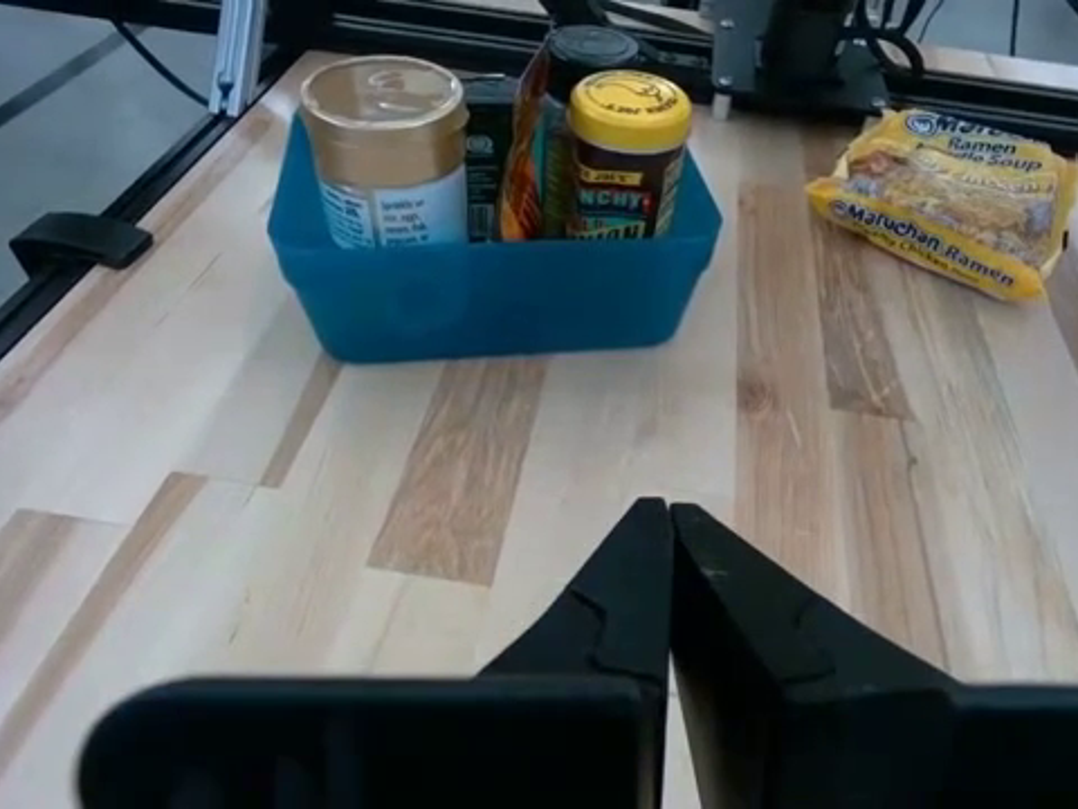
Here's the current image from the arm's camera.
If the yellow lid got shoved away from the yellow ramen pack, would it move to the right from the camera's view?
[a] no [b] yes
a
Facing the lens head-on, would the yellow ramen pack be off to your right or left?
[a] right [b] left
b
